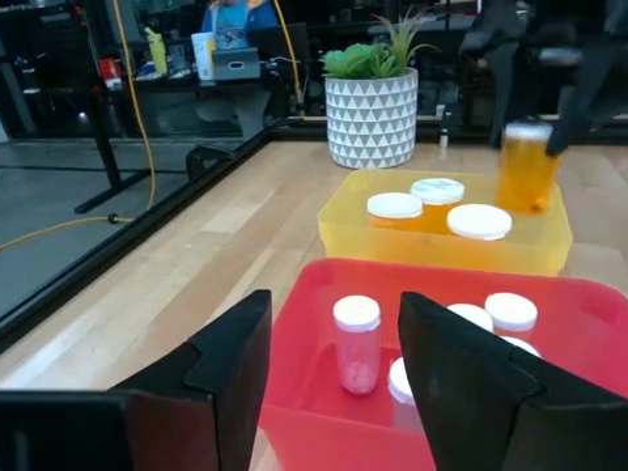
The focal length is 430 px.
Quick one: lateral offset from the jaws to the yellow bin at pixel (533, 250)?
=> Right: 14.7 cm.
Still short of the yellow bin at pixel (533, 250) after the jaws advance 8 cm straight ahead? True or false?
=> True.
